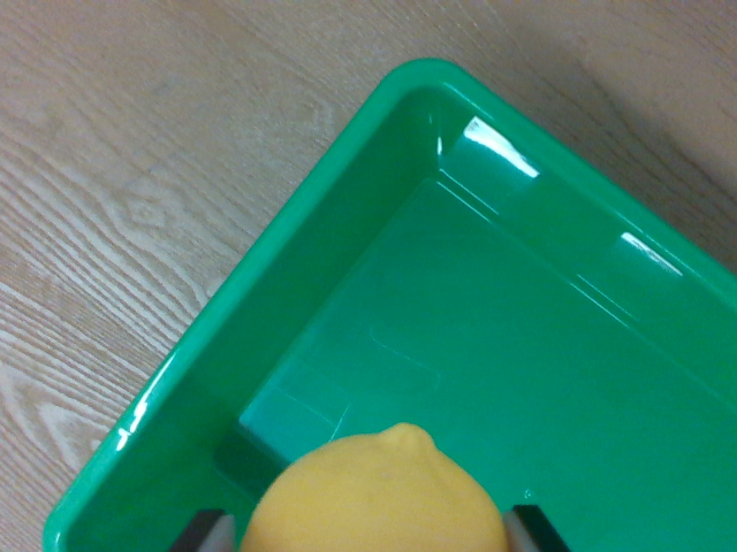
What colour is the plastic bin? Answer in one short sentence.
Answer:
The plastic bin is green.
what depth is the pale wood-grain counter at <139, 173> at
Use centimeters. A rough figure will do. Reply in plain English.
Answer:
I'd estimate 45 cm.
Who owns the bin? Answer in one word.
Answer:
Unknown
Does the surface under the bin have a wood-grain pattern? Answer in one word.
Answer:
Yes
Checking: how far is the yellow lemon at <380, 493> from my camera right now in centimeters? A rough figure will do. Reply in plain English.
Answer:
12 cm from the camera.
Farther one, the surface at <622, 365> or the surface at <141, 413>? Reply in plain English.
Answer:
Probably the surface at <622, 365>.
